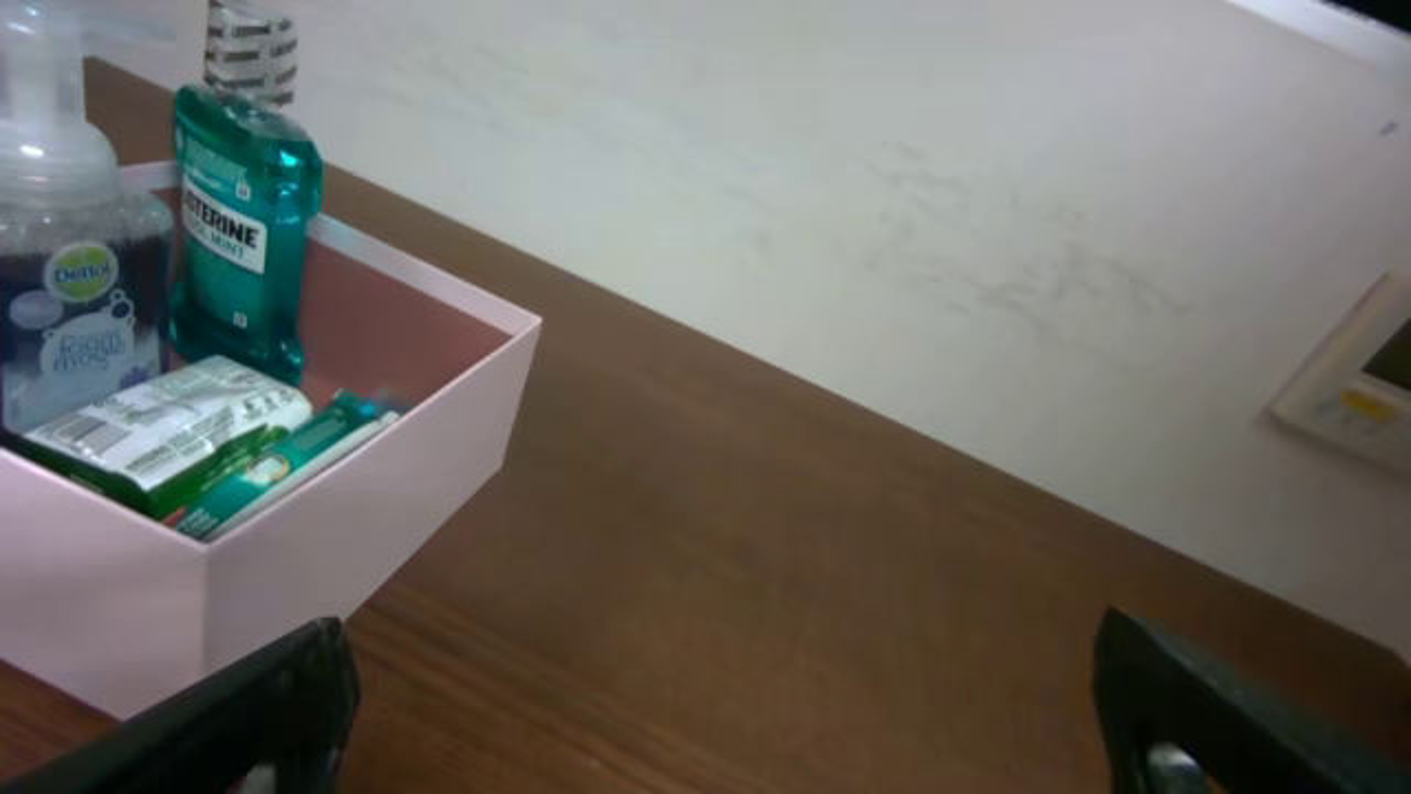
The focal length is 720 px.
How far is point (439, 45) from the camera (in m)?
0.594
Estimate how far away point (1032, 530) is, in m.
0.551
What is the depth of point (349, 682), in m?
0.094
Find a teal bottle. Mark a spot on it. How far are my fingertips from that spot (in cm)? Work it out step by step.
Where the fingertips would meet: at (697, 657), depth ≈ 9.5 cm
Teal bottle: at (248, 153), depth ≈ 29.5 cm
Ahead = object depth − fingertip depth = 29.5 − 9.5 = 20.0 cm
Right of the fingertips ≈ -18.7 cm
Down from the fingertips ≈ -13.5 cm
Distance = √(ahead² + right² + down²) = √(20.0² + (-18.7)² + (-13.5)²) = 30.5 cm
